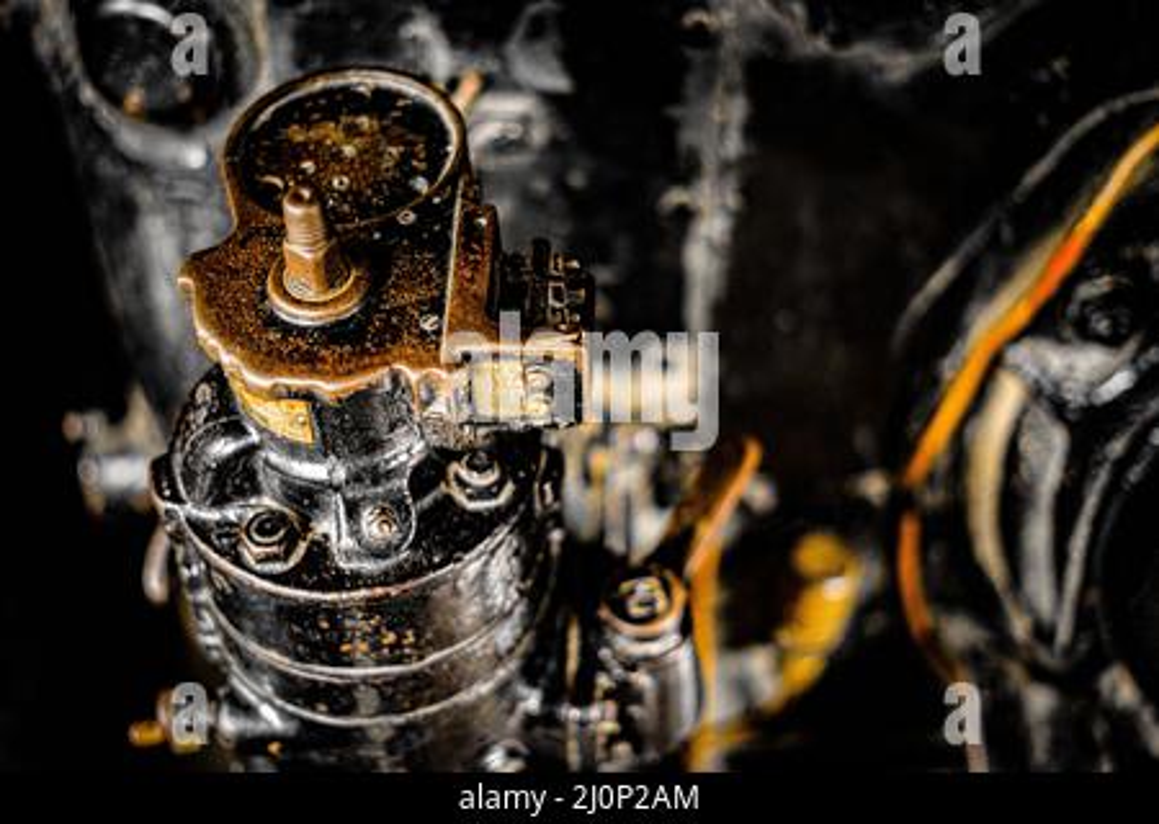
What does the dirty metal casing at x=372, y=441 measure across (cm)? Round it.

Approx. 12cm

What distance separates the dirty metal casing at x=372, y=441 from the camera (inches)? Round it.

Approx. 23in

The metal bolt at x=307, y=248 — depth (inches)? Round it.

Approx. 21in

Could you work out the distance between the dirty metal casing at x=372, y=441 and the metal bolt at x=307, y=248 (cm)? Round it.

Approx. 7cm

